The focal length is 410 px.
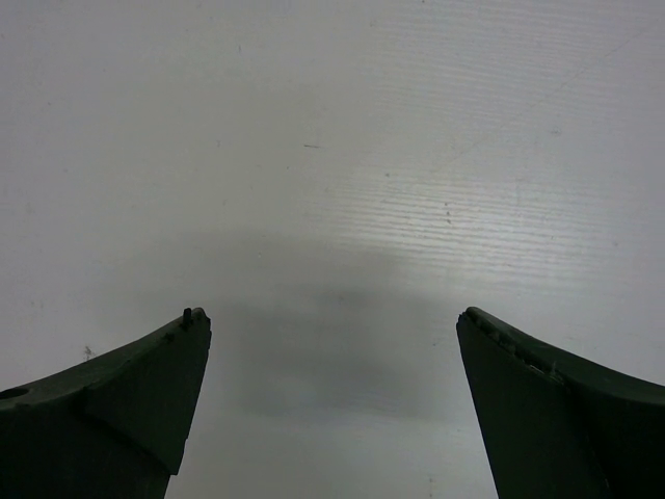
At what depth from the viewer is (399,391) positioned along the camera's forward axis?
9.96 inches

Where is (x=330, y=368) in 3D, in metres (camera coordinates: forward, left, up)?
(0.258, 0.004, -0.073)

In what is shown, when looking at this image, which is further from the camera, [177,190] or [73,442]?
[177,190]

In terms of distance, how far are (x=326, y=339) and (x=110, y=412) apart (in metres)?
0.181

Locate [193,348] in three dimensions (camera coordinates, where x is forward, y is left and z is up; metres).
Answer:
(0.131, 0.046, -0.031)

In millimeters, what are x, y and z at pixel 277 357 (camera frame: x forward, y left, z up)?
(261, 38, -67)

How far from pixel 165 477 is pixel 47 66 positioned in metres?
0.297

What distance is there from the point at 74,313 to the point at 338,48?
0.249 metres

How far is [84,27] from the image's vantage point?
0.276 m

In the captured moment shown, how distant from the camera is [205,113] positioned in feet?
0.877

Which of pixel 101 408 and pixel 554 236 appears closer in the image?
pixel 101 408

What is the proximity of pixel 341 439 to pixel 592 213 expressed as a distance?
0.206 meters

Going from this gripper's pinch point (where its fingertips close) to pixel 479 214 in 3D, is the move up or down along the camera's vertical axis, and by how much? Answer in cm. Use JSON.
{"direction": "up", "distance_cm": 4.6}

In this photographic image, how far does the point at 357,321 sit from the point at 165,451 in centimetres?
15.9

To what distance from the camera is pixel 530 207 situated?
0.245 m

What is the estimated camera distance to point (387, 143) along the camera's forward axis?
254 mm

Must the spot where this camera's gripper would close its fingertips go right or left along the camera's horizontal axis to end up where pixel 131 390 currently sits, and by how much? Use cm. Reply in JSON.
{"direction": "left", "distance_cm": 4.5}

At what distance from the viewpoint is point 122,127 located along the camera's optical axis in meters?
0.273

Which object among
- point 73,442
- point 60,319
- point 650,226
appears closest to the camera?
point 73,442

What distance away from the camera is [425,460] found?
251 millimetres

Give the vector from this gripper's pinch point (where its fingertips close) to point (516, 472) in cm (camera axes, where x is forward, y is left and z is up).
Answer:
(-4.7, -4.7, -3.2)

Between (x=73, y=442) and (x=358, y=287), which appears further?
(x=358, y=287)

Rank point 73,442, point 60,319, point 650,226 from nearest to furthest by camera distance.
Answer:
point 73,442 < point 650,226 < point 60,319

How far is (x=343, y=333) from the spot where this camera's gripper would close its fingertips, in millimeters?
112

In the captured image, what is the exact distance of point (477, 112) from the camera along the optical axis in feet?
0.814

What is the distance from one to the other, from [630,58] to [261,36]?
0.225 metres

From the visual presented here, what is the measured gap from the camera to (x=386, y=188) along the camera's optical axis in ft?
0.834
